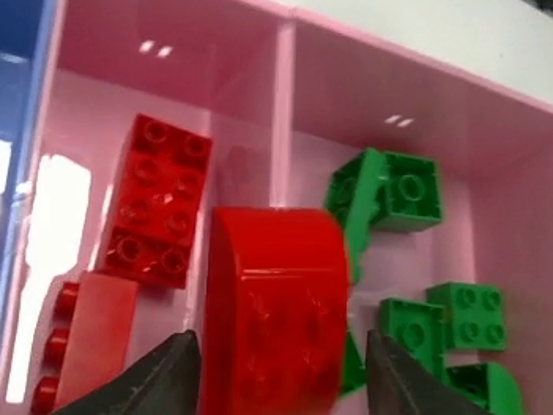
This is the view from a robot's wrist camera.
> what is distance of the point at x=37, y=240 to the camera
Approx. 23.1 cm
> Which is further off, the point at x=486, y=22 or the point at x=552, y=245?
The point at x=486, y=22
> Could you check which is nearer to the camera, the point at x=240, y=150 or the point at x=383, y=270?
The point at x=240, y=150
